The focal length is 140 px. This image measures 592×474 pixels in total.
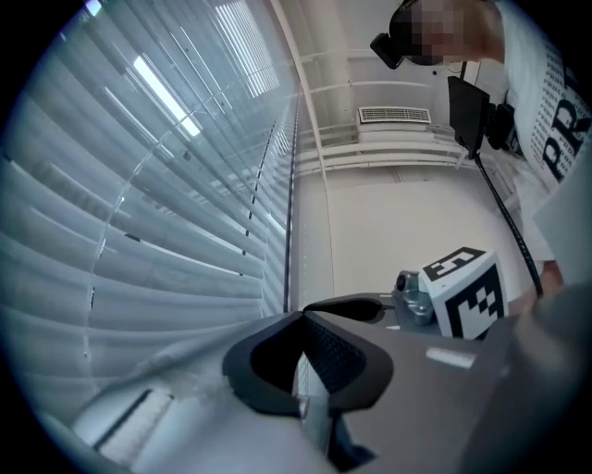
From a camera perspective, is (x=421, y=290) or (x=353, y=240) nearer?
(x=421, y=290)

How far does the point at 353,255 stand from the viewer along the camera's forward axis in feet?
5.060

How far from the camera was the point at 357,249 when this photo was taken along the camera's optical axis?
155.8cm

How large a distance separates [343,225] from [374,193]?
0.712m

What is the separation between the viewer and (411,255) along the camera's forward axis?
1.411 metres

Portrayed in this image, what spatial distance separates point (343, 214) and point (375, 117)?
1.329m

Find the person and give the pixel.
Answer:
(546,140)

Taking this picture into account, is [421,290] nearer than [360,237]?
Yes

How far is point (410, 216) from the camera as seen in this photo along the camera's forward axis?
1.586 m

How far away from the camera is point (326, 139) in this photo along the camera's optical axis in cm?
172.6

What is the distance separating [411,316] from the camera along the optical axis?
0.290 ft

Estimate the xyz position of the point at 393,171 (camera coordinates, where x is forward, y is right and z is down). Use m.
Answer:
(1.901, 1.558, -1.080)

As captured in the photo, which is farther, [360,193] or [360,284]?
[360,193]

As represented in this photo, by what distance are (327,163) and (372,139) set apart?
70.5 centimetres

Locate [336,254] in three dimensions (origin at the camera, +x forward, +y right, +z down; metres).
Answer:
(1.580, 0.441, 0.191)

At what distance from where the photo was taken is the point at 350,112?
153.7cm

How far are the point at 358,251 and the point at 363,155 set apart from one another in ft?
4.040

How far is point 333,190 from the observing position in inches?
75.24
